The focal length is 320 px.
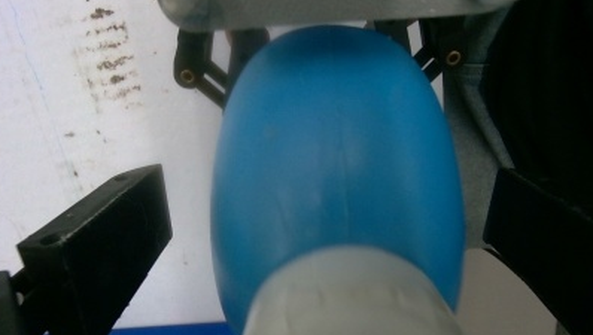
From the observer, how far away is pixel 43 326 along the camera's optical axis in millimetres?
72

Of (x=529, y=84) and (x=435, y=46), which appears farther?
(x=529, y=84)

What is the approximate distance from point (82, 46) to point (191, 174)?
0.12 meters

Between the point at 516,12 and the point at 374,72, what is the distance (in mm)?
311

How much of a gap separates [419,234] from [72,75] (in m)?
0.27

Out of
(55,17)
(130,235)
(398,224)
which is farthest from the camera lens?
(55,17)

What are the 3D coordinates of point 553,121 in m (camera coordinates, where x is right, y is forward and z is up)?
(0.234, 0.294, 0.042)

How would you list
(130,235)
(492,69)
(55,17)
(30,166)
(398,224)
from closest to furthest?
(398,224) < (130,235) < (55,17) < (30,166) < (492,69)

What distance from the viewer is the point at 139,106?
0.801 feet

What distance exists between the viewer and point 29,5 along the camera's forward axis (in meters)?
0.23

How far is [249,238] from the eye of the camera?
6.6cm

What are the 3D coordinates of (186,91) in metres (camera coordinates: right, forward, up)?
(-0.082, 0.241, 0.057)

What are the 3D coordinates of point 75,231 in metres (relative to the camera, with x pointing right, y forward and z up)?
(-0.051, 0.073, -0.015)

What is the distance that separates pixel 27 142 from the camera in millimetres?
253

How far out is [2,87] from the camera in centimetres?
24.2

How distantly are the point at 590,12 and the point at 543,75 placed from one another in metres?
0.06

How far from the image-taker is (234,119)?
0.08 meters

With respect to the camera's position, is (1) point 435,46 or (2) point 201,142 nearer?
(1) point 435,46

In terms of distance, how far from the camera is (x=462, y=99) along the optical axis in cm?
34.2

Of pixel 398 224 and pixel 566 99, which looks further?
pixel 566 99

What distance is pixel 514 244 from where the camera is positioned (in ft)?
0.33

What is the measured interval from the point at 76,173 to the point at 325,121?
262 millimetres

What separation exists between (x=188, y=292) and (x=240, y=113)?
0.859 feet
